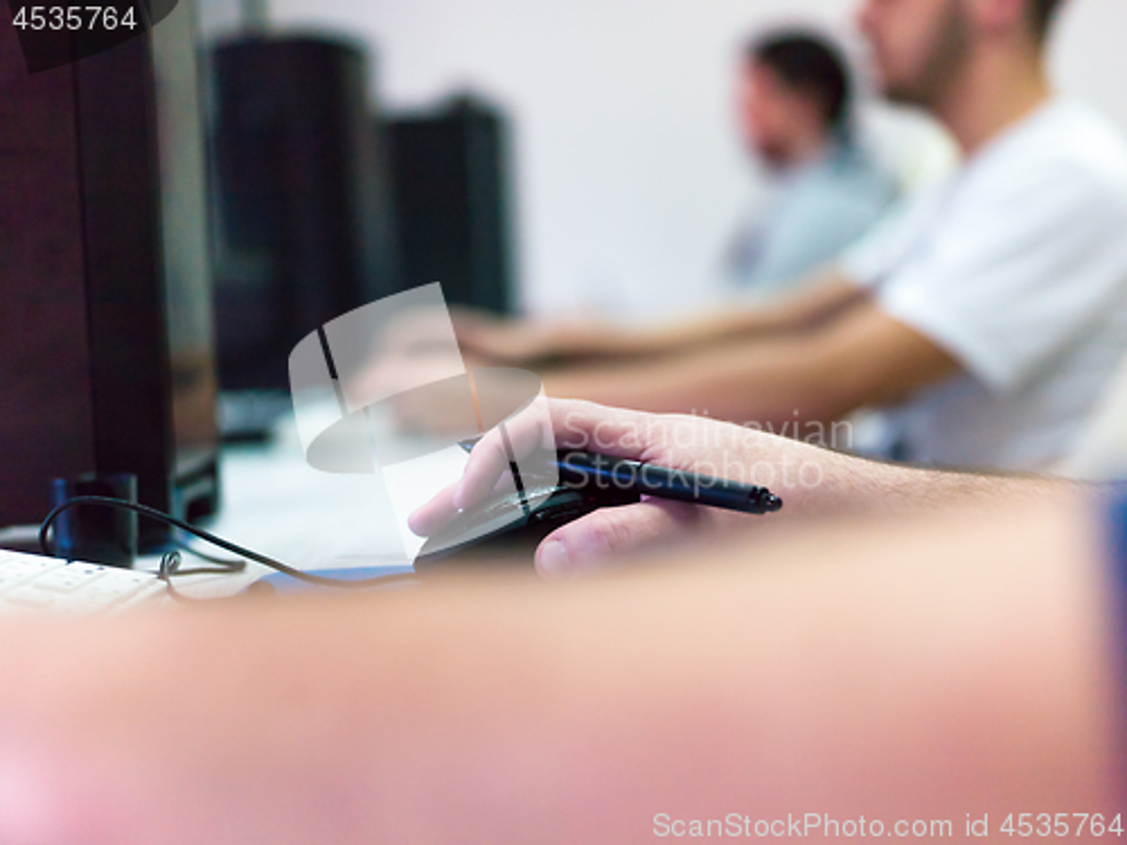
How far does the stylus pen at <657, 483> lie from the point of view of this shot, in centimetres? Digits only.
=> 53.2
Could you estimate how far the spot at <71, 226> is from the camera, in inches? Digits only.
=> 26.0
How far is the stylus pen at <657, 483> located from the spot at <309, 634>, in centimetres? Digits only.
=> 19.3
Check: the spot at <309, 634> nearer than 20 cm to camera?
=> Nope
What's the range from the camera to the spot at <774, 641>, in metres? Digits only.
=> 0.369
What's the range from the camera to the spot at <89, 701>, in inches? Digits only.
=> 14.7
